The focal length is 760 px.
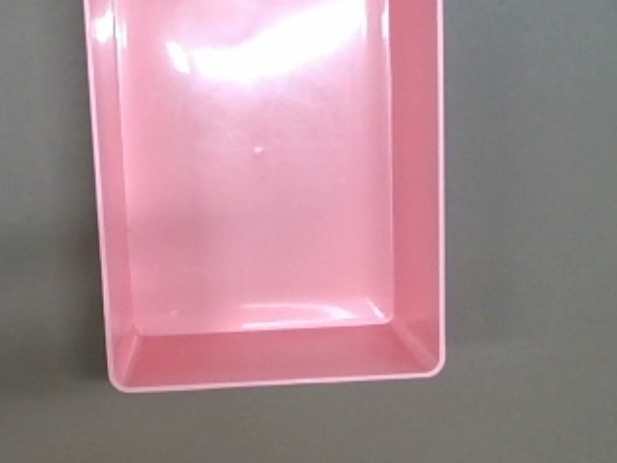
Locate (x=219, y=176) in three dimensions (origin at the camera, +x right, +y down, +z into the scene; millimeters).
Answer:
(-74, -45, 618)

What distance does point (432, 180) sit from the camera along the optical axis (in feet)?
1.82

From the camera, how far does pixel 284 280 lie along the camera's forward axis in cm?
64.2

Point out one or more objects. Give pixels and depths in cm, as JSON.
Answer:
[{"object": "pink bin", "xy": [104, 161], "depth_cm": 52.4}]

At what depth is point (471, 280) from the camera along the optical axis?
665 mm

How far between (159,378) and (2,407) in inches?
6.73

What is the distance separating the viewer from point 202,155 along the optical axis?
61.3 centimetres

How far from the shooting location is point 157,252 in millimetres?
623

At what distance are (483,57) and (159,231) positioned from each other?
299 millimetres

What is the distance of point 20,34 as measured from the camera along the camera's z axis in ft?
1.88

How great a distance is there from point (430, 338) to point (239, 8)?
293mm

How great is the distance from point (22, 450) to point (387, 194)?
383 mm

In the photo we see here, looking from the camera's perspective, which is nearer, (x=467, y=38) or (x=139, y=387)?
(x=139, y=387)

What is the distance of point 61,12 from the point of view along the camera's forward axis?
0.57m

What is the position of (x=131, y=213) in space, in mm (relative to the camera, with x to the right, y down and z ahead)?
(-147, -14, 614)

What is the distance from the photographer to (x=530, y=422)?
27.43 inches

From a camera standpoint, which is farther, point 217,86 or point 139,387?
point 217,86

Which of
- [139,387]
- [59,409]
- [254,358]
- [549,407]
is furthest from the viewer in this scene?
[549,407]
